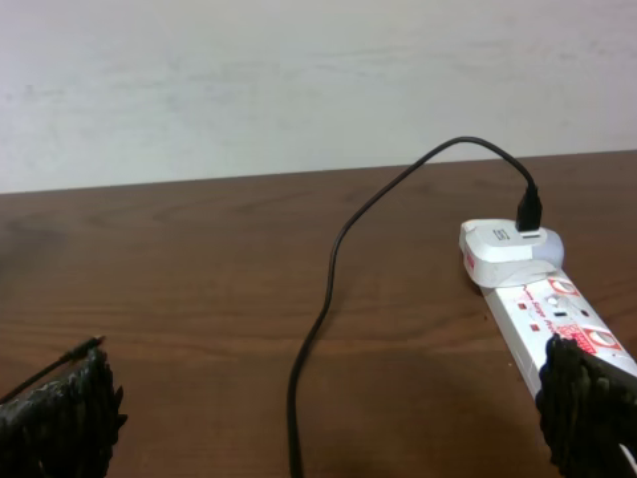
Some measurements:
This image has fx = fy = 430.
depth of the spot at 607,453 0.072 m
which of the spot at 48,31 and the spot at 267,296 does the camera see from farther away The spot at 48,31
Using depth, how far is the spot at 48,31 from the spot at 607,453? 0.668 m
